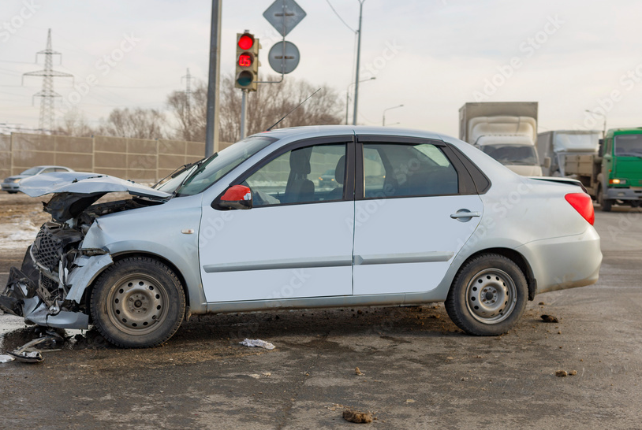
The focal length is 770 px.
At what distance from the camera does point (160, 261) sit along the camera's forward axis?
5.47m

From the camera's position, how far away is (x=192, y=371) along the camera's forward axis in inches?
196

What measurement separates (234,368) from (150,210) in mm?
1277

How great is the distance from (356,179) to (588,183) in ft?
76.3

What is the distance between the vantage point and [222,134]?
60.2 meters

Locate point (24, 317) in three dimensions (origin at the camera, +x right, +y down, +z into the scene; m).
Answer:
(-2.19, 0.76, 5.62)

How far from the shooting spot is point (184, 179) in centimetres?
622

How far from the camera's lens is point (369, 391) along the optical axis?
4.64m

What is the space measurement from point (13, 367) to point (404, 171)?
3.15 metres

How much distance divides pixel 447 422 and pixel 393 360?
1.31 meters

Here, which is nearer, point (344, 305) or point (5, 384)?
point (5, 384)

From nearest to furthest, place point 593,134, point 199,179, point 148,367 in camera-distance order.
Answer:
1. point 148,367
2. point 199,179
3. point 593,134

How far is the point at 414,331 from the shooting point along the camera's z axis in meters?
6.33

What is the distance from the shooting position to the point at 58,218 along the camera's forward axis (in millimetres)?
5932

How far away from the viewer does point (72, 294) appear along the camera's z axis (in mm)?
5340

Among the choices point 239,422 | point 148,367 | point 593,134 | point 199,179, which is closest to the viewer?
point 239,422

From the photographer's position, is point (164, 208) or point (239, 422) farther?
point (164, 208)

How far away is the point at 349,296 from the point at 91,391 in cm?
205

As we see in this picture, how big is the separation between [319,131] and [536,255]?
6.58ft

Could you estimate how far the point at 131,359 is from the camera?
5.22m

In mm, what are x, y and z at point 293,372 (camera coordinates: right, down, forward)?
(-183, 1029, 5028)

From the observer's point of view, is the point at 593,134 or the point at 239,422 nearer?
the point at 239,422

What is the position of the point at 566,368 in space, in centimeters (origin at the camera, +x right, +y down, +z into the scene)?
(167, 104, 527)
